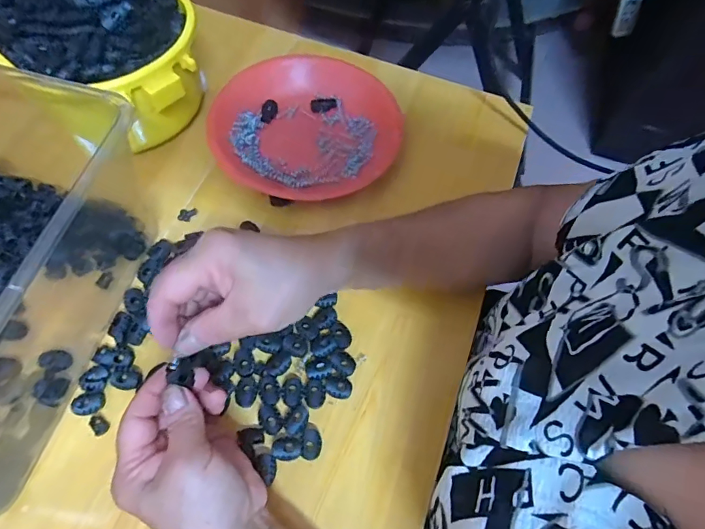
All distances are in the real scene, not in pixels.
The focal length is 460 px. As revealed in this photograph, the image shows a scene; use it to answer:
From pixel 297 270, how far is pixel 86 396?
8.46 inches

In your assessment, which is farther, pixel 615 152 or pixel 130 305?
pixel 615 152

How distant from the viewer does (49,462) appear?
1.104 feet

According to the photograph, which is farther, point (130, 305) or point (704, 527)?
point (130, 305)

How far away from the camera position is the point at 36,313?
0.386 m

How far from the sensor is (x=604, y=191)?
0.288 metres

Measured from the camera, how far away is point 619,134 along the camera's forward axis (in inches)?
43.47

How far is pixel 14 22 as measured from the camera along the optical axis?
1.263 feet

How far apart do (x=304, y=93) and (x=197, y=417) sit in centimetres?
36.8

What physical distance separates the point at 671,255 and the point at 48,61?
462 millimetres

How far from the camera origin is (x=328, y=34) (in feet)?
4.313

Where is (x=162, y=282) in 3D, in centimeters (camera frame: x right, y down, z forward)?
(-10.6, 1.0, 25.3)

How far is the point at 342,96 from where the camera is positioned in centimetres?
51.1

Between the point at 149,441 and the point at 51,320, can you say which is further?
the point at 51,320

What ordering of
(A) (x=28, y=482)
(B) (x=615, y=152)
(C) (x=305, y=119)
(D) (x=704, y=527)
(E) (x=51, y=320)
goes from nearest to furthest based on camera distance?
(D) (x=704, y=527) → (A) (x=28, y=482) → (E) (x=51, y=320) → (C) (x=305, y=119) → (B) (x=615, y=152)

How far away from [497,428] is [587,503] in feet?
0.188

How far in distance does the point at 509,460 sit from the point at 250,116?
15.92 inches

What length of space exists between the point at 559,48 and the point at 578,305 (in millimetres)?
1409

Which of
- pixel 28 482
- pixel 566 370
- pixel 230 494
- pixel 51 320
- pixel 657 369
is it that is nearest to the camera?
pixel 657 369

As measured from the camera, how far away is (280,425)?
0.354m

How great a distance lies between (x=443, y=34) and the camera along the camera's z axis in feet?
4.316

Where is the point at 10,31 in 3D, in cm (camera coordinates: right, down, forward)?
(-28.8, -19.7, 38.4)

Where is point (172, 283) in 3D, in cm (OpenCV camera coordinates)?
(-10.0, 1.0, 25.4)
